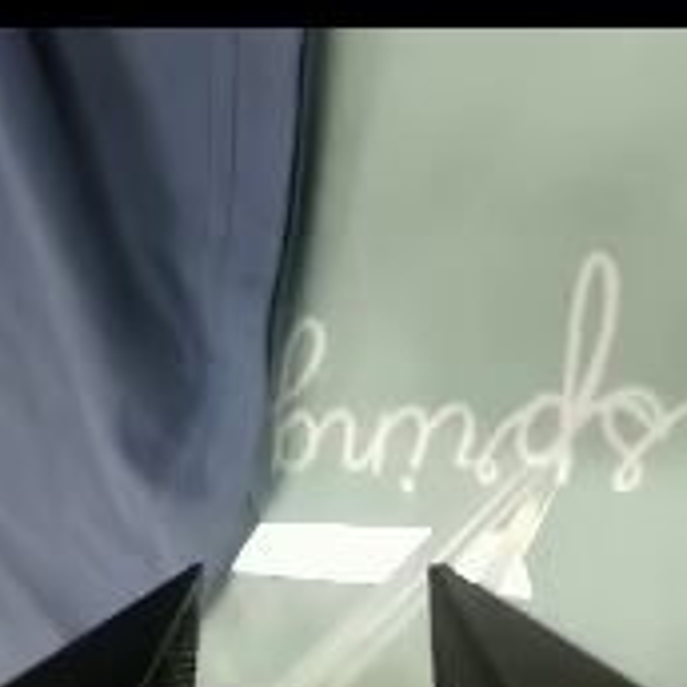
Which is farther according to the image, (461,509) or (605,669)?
(461,509)

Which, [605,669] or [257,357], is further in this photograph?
[257,357]

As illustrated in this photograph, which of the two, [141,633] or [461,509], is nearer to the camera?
[141,633]

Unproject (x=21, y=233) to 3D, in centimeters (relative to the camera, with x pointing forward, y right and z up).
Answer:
(25.5, -9.0, 3.1)

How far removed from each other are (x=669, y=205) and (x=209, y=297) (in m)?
0.113

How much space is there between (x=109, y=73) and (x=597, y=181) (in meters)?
0.115

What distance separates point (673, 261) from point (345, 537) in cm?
11.3

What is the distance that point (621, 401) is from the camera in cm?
17.6

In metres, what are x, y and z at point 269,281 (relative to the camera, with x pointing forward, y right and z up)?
(0.213, -0.017, 0.014)

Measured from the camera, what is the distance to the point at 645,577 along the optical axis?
18.7 cm

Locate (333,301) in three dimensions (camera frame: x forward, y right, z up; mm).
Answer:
(206, -2, 9)

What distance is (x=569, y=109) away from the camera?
0.160 metres

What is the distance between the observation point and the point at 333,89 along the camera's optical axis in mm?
184

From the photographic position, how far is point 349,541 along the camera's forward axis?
23.5cm

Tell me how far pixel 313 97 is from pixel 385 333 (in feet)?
0.169

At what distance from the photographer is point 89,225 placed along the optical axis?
9.39 inches

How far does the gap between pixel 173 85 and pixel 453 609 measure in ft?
0.414

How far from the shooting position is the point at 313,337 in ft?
0.703

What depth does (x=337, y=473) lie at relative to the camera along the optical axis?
8.97 inches

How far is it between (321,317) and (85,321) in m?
0.078

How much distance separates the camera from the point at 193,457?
0.842 feet
